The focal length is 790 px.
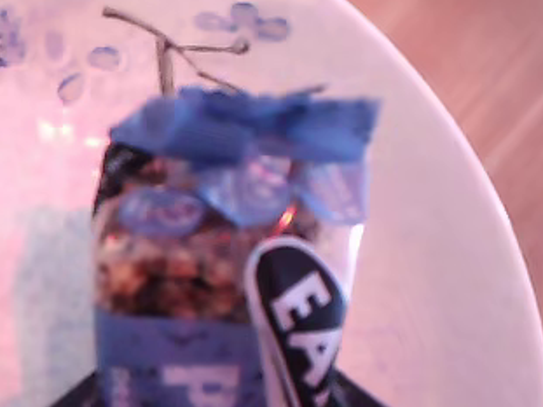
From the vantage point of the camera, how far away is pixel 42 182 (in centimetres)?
15.4

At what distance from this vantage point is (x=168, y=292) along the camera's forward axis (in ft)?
0.34

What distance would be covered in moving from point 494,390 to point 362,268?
3.5 cm

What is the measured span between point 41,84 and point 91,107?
11mm

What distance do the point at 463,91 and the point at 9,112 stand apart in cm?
11.3

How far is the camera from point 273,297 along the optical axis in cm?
10.5

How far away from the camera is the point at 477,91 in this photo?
0.21 meters

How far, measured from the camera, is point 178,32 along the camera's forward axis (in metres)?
0.16

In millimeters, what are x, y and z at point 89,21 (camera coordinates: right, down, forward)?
(-36, -36, 156)

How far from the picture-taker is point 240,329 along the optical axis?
10.5cm

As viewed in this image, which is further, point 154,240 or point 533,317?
point 533,317

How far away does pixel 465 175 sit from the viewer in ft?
0.52

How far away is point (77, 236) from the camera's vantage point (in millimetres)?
156

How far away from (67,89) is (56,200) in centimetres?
2.3

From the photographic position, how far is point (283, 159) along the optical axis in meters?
0.10

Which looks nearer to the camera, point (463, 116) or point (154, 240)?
point (154, 240)

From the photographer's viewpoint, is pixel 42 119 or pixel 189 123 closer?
pixel 189 123

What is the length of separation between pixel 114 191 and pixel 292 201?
2.5cm

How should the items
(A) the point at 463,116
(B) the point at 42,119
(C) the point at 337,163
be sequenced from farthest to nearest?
(A) the point at 463,116 → (B) the point at 42,119 → (C) the point at 337,163

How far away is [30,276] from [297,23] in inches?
2.86

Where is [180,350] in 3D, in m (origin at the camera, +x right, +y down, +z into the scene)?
(-0.012, 0.020, 0.106)

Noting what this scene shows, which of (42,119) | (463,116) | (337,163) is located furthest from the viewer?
(463,116)

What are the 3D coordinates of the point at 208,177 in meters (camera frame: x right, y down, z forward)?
(-0.008, -0.004, 0.105)
